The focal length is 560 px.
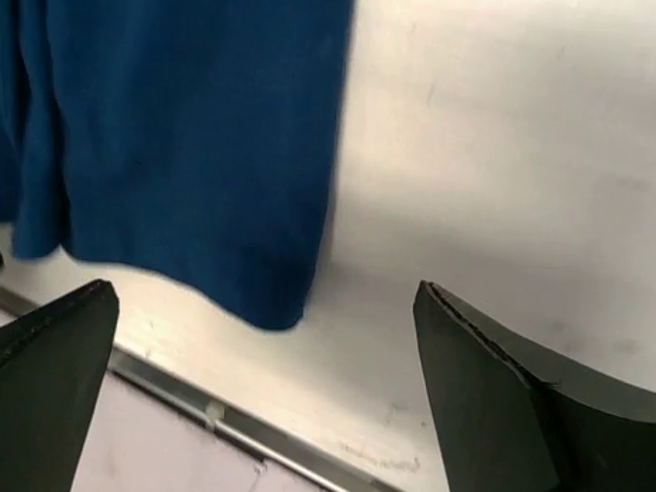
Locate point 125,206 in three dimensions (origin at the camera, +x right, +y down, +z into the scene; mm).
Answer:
(-84, -16, 226)

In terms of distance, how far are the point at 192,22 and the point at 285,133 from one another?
4.8 cm

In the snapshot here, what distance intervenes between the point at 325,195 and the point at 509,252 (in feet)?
0.203

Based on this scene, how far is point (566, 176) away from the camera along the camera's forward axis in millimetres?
161

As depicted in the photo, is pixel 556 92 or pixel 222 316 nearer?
pixel 556 92

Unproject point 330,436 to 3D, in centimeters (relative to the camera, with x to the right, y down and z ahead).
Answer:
(0.1, 8.3, 24.5)

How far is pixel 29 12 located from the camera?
19.9 cm

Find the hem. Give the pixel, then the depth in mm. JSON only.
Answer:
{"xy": [189, 166], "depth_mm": 206}

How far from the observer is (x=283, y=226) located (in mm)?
202

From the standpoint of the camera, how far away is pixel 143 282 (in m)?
0.256

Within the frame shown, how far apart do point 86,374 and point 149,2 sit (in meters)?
0.124

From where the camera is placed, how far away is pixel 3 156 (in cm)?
24.5

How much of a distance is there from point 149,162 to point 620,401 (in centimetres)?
18.1

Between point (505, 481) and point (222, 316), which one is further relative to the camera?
point (222, 316)

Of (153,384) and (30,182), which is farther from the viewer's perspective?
(153,384)

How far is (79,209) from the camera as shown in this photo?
0.754ft

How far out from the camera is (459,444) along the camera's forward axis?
117 millimetres

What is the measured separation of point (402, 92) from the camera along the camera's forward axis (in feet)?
0.556
